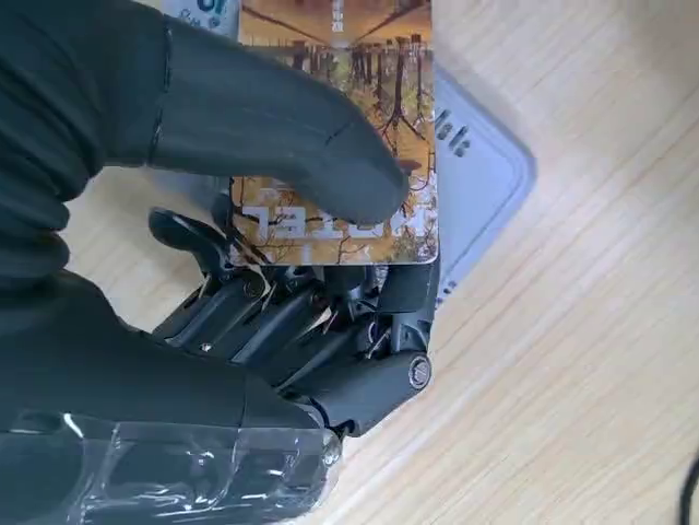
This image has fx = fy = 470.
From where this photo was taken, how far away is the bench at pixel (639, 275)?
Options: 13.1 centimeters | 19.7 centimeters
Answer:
19.7 centimeters
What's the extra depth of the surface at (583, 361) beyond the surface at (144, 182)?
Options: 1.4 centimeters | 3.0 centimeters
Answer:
3.0 centimeters
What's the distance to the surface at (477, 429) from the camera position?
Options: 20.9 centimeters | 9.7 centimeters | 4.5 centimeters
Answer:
20.9 centimeters
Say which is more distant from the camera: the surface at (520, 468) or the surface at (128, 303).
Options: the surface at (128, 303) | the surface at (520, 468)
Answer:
the surface at (520, 468)
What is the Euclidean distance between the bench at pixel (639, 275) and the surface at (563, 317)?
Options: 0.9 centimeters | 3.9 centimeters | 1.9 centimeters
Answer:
3.9 centimeters
